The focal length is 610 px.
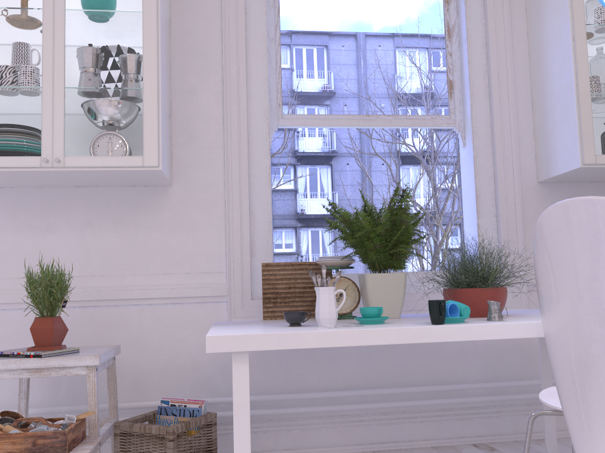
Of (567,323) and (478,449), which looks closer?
(567,323)

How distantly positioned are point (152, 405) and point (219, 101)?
4.65ft

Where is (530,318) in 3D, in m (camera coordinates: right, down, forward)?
(0.78, 0.32, 2.07)

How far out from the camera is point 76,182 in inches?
106

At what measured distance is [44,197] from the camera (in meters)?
2.76

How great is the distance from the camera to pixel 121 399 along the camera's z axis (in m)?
2.71

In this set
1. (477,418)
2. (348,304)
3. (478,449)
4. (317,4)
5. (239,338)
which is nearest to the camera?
(239,338)

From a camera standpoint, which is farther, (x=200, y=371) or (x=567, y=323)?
(x=200, y=371)

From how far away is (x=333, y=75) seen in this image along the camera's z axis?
123 inches

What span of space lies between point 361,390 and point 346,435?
0.73ft

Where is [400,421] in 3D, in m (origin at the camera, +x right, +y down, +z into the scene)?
(0.46, 0.91, 2.82)

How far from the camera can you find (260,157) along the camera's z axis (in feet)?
9.59

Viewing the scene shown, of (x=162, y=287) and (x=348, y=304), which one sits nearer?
(x=348, y=304)

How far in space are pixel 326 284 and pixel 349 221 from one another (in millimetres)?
336

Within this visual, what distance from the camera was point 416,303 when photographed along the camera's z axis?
9.49ft

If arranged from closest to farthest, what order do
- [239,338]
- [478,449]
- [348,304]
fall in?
1. [239,338]
2. [348,304]
3. [478,449]

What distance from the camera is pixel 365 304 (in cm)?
235

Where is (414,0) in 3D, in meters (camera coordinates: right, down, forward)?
(0.59, -1.20, 3.21)

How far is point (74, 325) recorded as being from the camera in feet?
8.93

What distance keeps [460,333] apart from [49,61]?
187cm

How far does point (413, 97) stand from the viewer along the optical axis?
3155 millimetres

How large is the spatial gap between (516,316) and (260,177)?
1337 millimetres

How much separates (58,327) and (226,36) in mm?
1535
